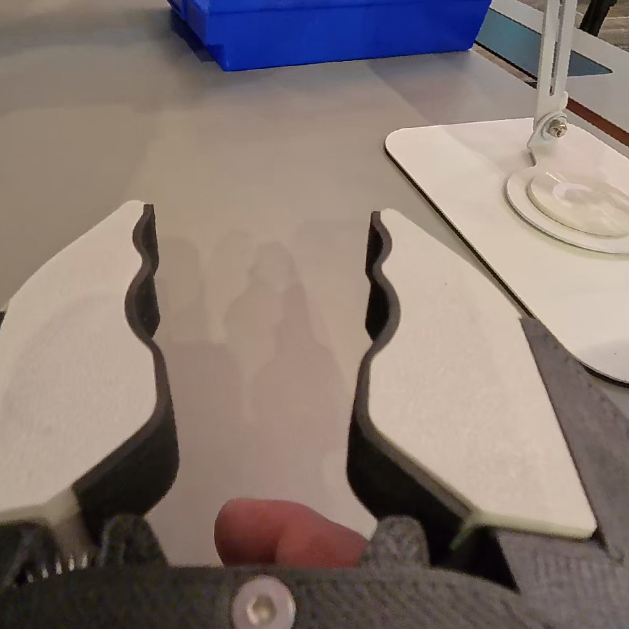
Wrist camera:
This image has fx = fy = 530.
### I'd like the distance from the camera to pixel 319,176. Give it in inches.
13.0 in

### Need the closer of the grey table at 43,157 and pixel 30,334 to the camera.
pixel 30,334

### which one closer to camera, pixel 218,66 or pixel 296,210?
pixel 296,210

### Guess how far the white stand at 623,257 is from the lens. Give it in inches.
12.0 in

